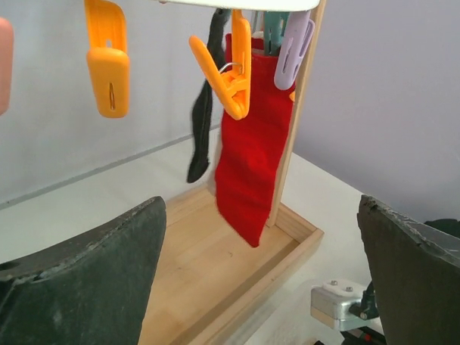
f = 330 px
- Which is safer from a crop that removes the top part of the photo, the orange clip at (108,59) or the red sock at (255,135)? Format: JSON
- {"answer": "the red sock"}
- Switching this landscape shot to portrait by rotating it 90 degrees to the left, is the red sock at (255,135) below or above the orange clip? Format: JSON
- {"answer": "above"}
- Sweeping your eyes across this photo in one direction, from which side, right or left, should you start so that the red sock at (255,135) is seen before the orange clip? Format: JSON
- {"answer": "right"}
